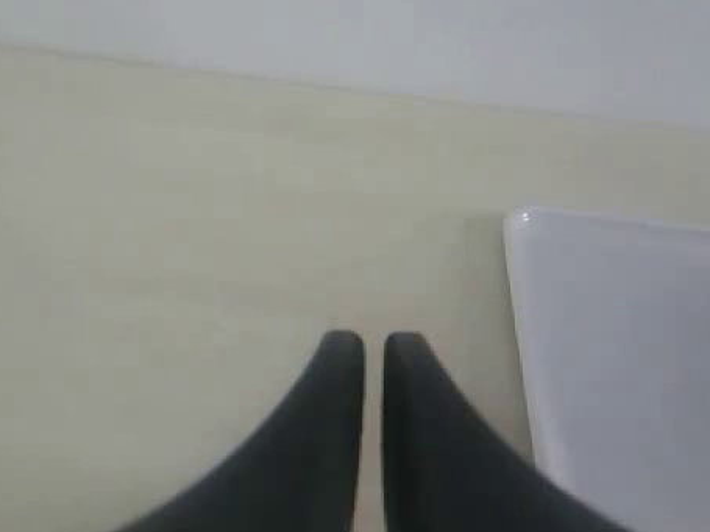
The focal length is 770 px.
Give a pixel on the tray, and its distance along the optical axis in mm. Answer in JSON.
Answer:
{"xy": [701, 386], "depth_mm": 401}

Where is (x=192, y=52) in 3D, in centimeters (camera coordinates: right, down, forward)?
(-13.6, -18.0, 64.2)

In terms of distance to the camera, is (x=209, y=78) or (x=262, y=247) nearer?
(x=262, y=247)

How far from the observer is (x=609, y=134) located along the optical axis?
625mm

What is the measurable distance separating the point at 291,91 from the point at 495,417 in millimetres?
380

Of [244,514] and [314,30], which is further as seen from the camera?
[314,30]

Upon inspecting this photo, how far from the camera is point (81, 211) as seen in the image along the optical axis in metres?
0.49

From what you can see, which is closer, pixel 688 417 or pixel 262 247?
pixel 688 417

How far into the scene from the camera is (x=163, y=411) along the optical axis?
14.43 inches

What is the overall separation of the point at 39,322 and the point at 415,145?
30.2cm

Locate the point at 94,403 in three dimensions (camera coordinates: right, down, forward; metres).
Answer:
(-0.120, 0.063, 0.368)

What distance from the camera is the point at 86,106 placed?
607 millimetres

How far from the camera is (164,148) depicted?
1.831 feet

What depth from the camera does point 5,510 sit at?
32.3cm

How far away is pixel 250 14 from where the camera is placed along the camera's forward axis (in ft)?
2.03

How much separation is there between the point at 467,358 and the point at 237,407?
0.394 feet

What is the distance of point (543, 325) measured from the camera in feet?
1.42

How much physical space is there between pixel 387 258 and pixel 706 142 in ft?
1.07
